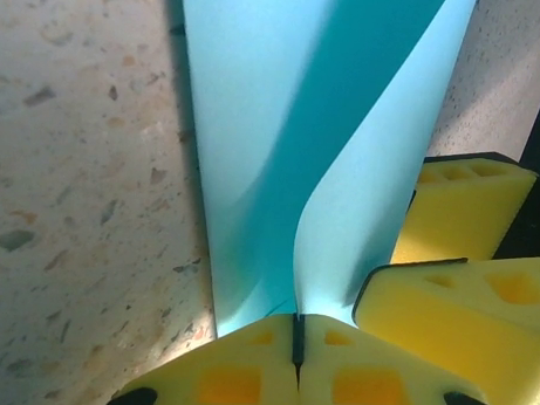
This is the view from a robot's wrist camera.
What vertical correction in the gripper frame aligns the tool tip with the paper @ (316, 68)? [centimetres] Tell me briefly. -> The gripper should go 5.2 cm up.
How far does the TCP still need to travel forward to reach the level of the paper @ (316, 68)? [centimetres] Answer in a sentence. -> In the pointing direction, the distance still to close between the jaws and the paper @ (316, 68) is 1.4 cm.
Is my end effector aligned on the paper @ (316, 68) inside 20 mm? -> No.
